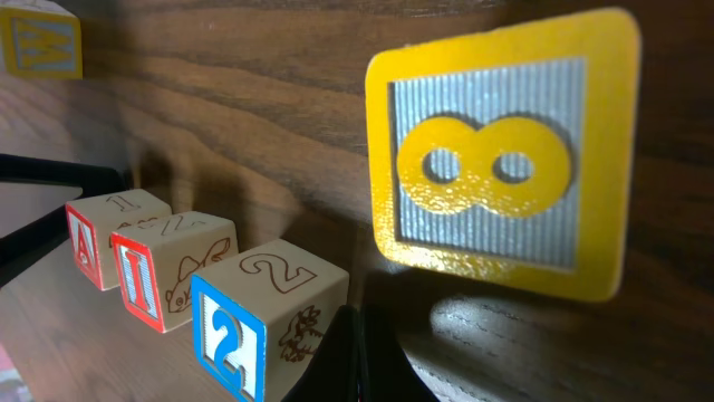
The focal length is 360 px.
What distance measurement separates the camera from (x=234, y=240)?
0.13 m

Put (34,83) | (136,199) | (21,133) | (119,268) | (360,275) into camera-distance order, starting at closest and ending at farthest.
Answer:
(360,275) < (119,268) < (136,199) < (34,83) < (21,133)

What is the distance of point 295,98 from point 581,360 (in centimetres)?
8.8

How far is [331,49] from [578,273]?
7.2cm

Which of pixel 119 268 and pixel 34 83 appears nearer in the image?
pixel 119 268

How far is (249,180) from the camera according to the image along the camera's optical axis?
0.12 m

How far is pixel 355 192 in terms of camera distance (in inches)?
3.63

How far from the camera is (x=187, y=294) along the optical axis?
116 mm

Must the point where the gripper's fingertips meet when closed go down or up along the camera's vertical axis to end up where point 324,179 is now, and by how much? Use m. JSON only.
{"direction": "up", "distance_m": 0.040}

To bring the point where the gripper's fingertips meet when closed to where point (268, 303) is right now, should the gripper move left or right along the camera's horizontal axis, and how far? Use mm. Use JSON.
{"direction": "left", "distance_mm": 19}

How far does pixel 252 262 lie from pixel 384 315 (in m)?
0.04

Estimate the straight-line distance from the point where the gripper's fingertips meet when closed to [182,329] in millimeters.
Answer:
117

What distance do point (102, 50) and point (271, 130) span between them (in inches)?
4.71

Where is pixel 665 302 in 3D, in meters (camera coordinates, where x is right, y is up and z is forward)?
(0.051, -0.017, 0.058)

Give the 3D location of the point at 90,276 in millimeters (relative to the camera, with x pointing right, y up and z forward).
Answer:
(-106, -31, 144)

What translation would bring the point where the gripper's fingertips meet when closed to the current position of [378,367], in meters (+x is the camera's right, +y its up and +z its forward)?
(0.005, 0.005, -0.030)

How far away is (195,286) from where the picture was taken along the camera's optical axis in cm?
9.1

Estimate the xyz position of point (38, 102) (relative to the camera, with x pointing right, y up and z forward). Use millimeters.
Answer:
(-210, 64, 238)

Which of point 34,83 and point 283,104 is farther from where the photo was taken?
point 34,83

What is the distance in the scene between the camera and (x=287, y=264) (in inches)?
3.86

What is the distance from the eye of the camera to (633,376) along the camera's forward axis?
6.3 cm

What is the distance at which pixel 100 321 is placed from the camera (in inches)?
10.10

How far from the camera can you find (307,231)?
0.11 meters

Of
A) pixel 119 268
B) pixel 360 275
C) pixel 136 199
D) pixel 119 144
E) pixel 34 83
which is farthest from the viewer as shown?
pixel 34 83

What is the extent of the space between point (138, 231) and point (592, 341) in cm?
12.4

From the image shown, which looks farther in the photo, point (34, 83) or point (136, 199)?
point (34, 83)

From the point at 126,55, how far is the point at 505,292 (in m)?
0.17
